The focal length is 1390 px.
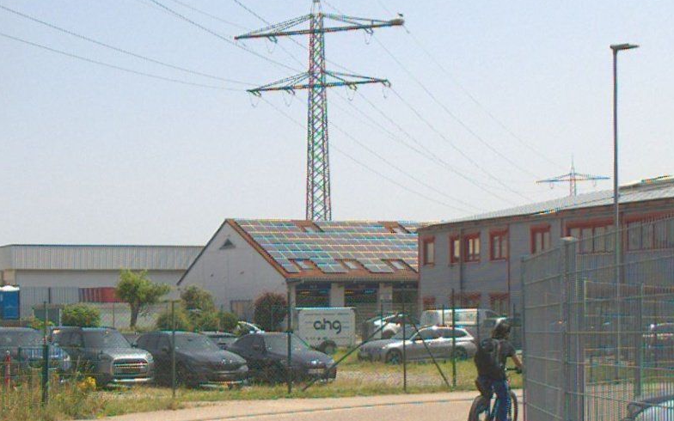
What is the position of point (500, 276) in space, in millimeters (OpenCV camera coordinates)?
(8832, 3452, 77146)

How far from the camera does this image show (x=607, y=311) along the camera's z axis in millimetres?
9289

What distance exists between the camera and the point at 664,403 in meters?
8.17

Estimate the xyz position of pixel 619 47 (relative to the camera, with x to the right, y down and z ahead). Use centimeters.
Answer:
(654, -360, 3401)

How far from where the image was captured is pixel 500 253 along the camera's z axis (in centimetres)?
7731

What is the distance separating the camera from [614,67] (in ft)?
113

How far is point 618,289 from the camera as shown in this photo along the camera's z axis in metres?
9.11

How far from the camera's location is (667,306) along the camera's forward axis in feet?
26.7

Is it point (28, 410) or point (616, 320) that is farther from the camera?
point (28, 410)

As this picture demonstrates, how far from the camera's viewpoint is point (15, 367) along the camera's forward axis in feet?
70.4

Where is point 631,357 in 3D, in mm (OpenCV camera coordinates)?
(1787, 869, 8752)

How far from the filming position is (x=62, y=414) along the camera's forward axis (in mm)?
20475

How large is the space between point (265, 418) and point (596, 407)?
1355cm

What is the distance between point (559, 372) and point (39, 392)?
1222cm

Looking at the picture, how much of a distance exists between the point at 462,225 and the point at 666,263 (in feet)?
236

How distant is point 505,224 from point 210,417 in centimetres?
5576

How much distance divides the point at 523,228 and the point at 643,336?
2649 inches

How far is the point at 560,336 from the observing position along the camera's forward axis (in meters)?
10.7

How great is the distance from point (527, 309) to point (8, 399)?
986 cm
